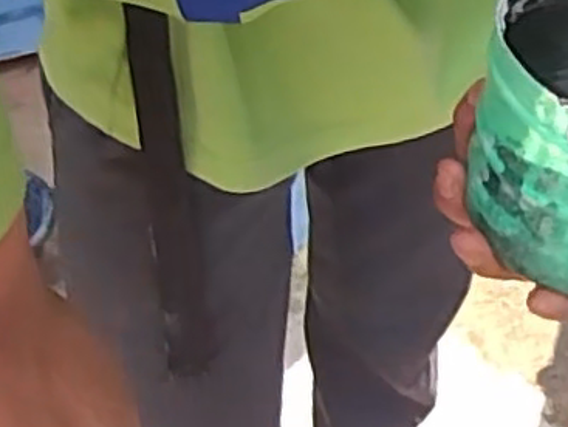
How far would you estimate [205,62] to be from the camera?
1.583ft

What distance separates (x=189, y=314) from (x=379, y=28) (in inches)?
8.15

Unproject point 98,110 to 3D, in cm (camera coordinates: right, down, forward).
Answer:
(-10.4, -5.8, 51.7)

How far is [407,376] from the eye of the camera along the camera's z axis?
81.7cm

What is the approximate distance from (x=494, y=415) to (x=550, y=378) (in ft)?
0.343

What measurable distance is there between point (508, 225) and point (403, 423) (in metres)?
0.577

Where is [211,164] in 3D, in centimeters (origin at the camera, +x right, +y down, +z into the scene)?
(-4.0, -2.7, 51.0)

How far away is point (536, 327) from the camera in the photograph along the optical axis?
4.744 ft

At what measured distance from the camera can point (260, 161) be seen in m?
0.513

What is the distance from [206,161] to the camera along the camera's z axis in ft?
1.672

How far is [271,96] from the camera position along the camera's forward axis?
50.3 centimetres

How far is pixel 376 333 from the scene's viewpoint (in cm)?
81.9

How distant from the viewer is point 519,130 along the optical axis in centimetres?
32.5

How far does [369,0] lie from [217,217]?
0.159 metres

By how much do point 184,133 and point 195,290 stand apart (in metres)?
0.107

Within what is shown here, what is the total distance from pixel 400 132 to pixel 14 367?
0.884 feet

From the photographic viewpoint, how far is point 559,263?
13.87 inches

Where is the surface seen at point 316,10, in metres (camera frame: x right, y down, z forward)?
(0.017, -0.107, 0.482)
